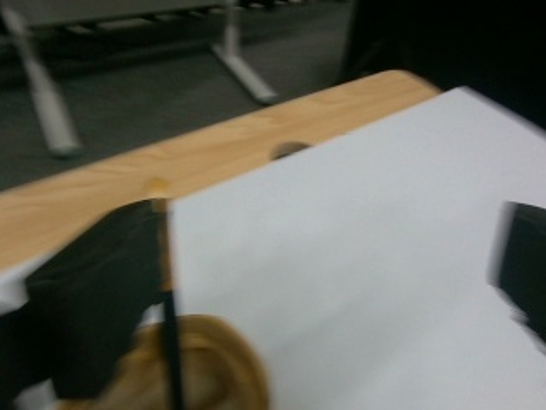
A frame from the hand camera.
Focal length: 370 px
(1) Verify: the worktop near (62,200) has smaller depth from the camera than the surface at (87,67).
Solution: yes
(2) Tell me the distance between the surface at (14,72) and the worktop near (62,200).
Solution: 149.3 cm
(3) camera to the surface at (405,344) distance pls
Solution: 23.0 cm
(4) Estimate the distance that separates the surface at (87,67) and the surface at (7,175).
Solution: 62.6 cm
(5) Check whether the distance from the camera to the surface at (372,137) exceeds 20 cm.
Solution: yes
(6) What's the as-the-crow-flies distance from the surface at (220,332) to the surface at (193,257)?
Solution: 11.6 cm
